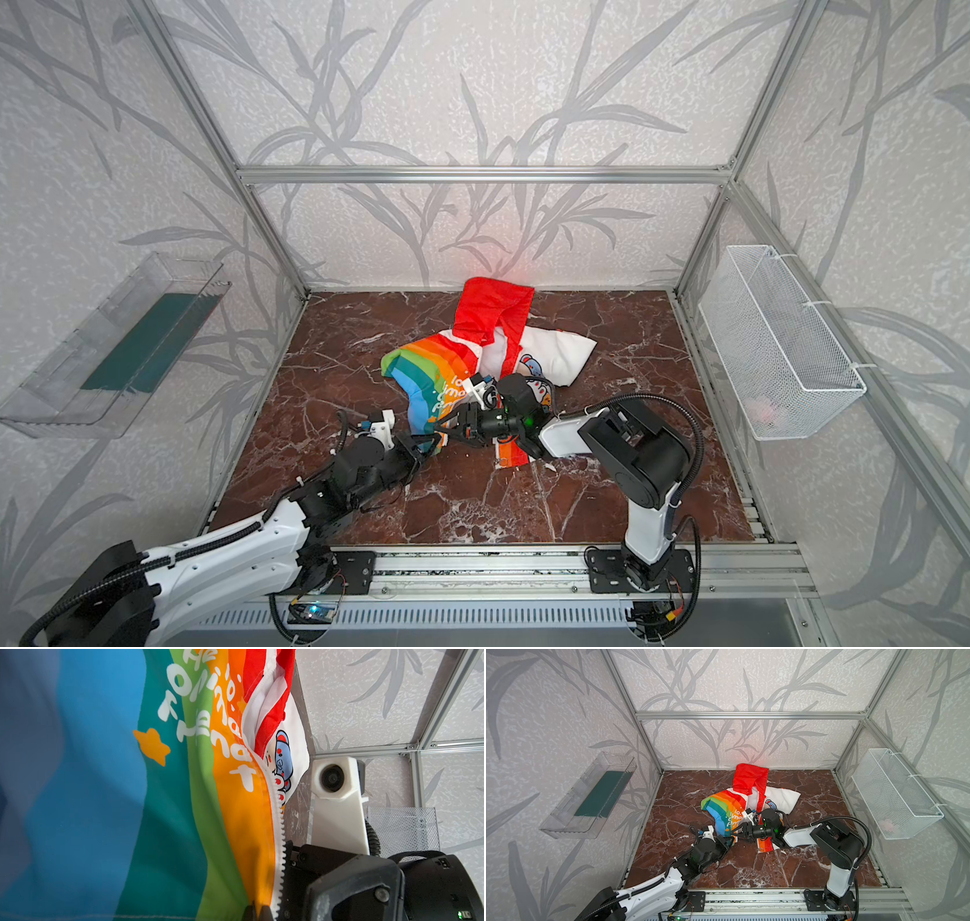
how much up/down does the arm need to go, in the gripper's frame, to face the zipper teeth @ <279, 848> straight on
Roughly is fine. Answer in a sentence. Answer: Move 10 millimeters up.
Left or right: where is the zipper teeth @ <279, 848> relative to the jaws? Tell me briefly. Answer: Should be right.
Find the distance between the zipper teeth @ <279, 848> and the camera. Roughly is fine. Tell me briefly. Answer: 122 millimeters, roughly.
